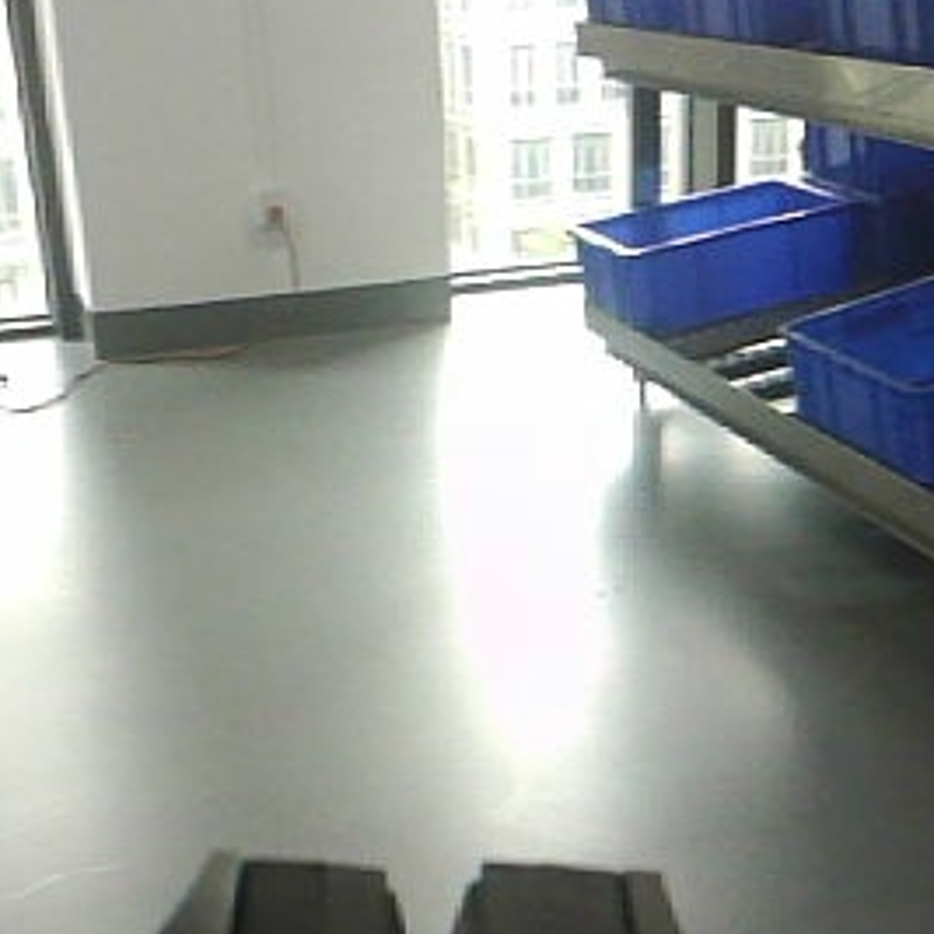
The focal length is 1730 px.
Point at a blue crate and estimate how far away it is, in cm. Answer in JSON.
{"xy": [739, 250], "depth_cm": 278.4}
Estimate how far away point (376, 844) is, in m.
1.933
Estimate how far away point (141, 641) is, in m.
2.473
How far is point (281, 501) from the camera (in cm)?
298.8
